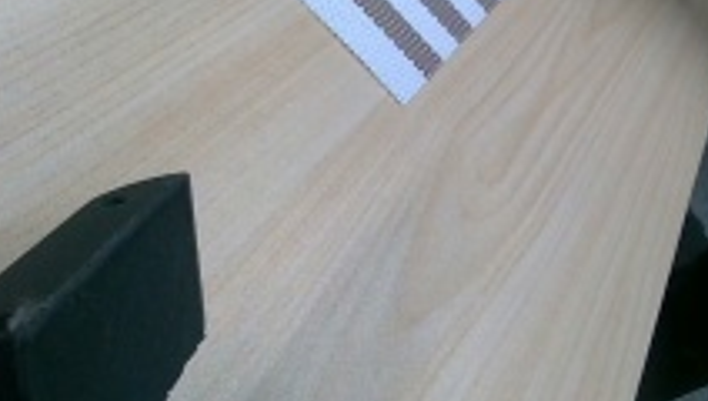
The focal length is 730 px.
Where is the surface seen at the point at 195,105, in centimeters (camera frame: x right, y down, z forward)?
(-3.3, -2.0, 15.6)

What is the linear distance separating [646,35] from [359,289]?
19.2 centimetres

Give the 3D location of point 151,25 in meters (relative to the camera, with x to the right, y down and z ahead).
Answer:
(-0.042, -0.038, 0.159)

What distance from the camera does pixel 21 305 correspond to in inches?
2.56

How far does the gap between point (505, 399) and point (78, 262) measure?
0.120m

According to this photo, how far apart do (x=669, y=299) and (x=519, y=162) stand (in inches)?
11.00

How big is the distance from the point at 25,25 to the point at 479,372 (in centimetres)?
11.9

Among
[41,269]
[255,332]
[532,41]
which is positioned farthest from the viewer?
[532,41]

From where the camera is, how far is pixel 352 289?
0.158m

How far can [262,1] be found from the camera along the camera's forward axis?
0.585 feet

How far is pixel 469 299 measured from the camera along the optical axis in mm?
174

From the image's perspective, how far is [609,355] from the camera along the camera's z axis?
19.3cm

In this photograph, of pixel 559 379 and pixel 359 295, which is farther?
pixel 559 379

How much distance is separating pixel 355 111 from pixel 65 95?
0.217ft

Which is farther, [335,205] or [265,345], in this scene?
[335,205]

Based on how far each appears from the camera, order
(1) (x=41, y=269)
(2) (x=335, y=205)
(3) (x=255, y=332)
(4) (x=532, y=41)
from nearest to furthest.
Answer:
(1) (x=41, y=269) < (3) (x=255, y=332) < (2) (x=335, y=205) < (4) (x=532, y=41)

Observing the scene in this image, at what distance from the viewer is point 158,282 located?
0.087 metres

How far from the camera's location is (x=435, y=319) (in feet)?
0.547

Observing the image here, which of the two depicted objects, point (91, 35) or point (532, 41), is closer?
point (91, 35)

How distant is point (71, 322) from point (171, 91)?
3.65 inches

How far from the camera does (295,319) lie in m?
0.149

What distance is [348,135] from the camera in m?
0.176

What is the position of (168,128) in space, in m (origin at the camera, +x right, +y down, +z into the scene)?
(-0.037, -0.015, 0.151)
